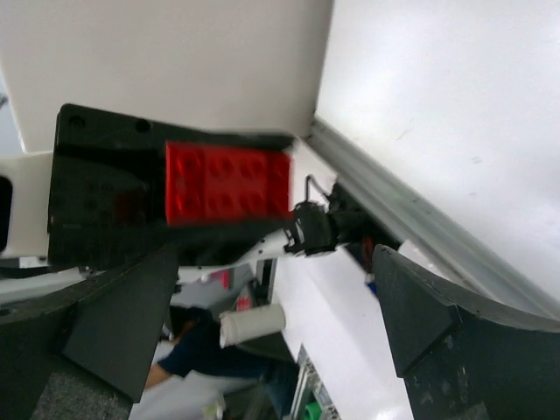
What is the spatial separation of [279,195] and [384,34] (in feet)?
1.49

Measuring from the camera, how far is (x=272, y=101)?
2.402ft

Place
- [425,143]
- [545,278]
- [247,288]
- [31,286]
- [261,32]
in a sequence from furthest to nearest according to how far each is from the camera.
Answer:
1. [247,288]
2. [31,286]
3. [261,32]
4. [425,143]
5. [545,278]

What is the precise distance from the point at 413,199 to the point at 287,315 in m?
0.65

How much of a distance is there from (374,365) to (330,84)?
1.762 feet

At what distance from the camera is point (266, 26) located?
0.65m

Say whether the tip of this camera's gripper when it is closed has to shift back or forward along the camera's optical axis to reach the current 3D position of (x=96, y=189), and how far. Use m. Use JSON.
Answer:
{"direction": "forward", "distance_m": 0.034}

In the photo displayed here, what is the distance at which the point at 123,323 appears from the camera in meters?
0.10

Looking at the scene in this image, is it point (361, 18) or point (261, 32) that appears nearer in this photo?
point (361, 18)

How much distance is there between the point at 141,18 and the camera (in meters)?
0.57

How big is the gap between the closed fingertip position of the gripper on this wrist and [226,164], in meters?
0.04

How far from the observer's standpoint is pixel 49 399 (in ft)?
0.24

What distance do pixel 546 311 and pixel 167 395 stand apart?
284.1 centimetres

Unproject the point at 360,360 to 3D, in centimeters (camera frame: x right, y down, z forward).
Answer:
(14.5, 30.2, 67.3)

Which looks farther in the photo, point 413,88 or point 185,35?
point 185,35

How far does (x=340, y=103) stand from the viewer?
0.64m

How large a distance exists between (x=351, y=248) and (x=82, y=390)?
59.6 cm

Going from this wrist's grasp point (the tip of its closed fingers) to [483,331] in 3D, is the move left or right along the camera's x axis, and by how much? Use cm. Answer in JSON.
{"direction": "right", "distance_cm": 4.3}

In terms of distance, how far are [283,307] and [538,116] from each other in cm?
84.7

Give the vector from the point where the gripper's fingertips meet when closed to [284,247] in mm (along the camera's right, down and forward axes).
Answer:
(1, 42, 386)

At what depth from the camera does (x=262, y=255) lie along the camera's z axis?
547 mm

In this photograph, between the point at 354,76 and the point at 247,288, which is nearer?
the point at 354,76

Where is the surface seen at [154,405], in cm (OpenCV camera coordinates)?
(-99.3, 147.6, 253.2)

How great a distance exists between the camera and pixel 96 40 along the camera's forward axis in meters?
0.56

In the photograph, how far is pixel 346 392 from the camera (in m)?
0.74

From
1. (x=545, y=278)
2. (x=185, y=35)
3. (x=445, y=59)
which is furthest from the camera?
(x=185, y=35)

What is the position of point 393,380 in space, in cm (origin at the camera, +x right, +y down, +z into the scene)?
(18.1, 29.6, 58.3)
